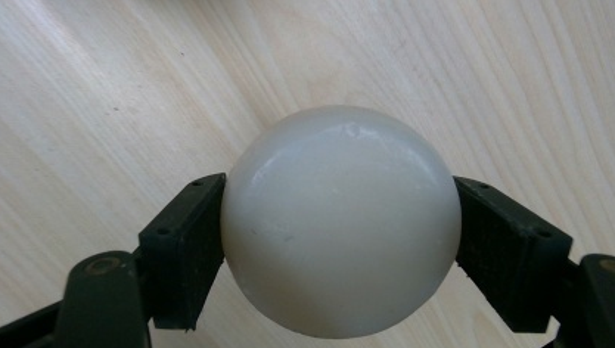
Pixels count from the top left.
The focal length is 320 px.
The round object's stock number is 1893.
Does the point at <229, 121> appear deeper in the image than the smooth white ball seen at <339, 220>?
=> Yep
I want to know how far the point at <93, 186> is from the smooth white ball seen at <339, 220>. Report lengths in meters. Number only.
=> 0.149
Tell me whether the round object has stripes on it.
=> No, it doesn't.
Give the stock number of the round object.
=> 1893
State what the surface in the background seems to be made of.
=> It seems to be made of light wood or a wood-look laminate.
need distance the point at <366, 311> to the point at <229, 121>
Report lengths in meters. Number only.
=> 0.119
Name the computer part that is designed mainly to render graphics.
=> The GPU (graphics card)
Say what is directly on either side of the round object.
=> The round object is between two black gripper fingers.
